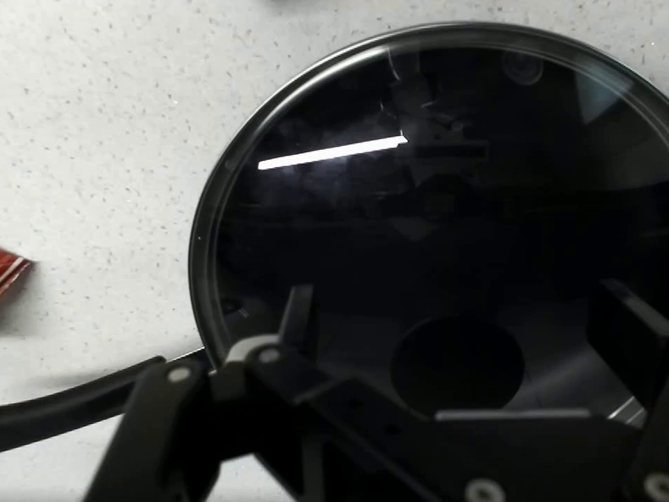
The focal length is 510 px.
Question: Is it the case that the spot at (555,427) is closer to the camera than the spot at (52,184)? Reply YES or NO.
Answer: YES

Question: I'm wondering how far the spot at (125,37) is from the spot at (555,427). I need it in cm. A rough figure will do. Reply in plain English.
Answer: distance from the spot at (555,427) to the spot at (125,37) is roughly 30 cm

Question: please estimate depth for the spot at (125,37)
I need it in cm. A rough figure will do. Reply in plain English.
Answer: The range from the camera to the spot at (125,37) is 29 cm.

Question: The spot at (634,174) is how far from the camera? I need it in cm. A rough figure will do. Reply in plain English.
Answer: In camera coordinates, the spot at (634,174) has a depth of 25 cm.

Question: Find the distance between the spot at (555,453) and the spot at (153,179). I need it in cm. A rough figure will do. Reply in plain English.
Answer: The spot at (153,179) lies at a distance from the spot at (555,453) of about 30 cm.

